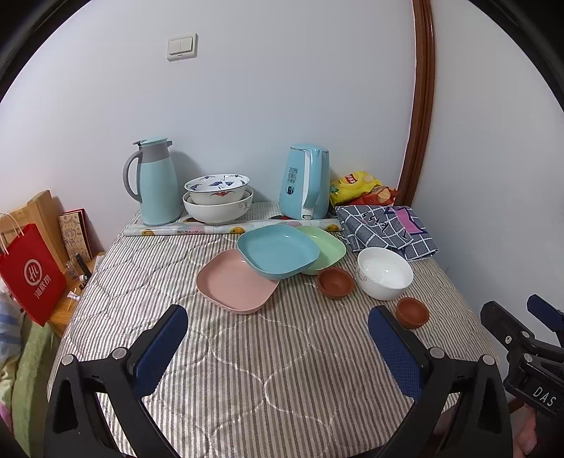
Query: So how far away from us is the blue kettle @ (307,183) in this picture? Roughly is fine.
Result: Around 53 cm
Query: From where the camera is, is pixel (373,299) the more distant one compared to the green plate @ (325,247)?
Result: No
Query: depth check: pixel (101,202) beyond the pink plate @ (236,282)?
Result: Yes
Query: Could you tell me how far apart pixel (183,216) and the blue plate @ (277,252) really are? Roughly is fine.
Result: Around 34 cm
Query: distance camera the rolled sheet @ (229,227)
Roughly is fine.
Result: Around 53 cm
Query: Please tell me the depth of pixel (306,100) as seen from the camera. Roughly is fine.
Result: Around 55 cm
